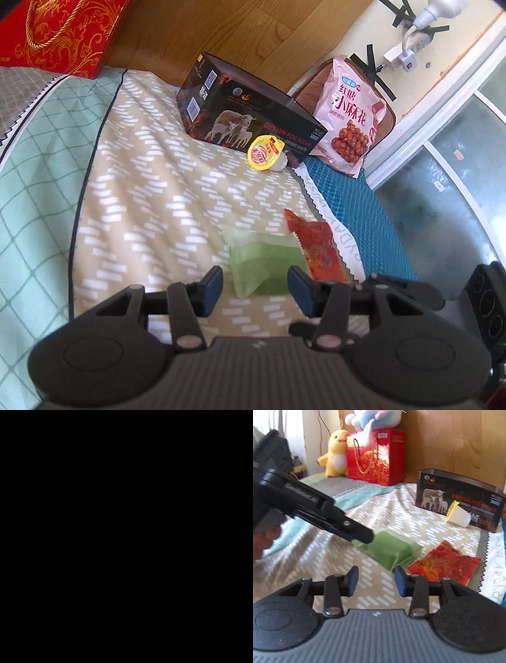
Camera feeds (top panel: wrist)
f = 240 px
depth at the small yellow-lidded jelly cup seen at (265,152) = 29.4 centimetres
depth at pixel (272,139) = 29.1 centimetres
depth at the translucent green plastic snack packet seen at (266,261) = 17.7 centimetres
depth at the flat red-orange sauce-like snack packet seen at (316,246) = 25.7 centimetres
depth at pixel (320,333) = 6.1 centimetres
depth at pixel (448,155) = 52.2 centimetres
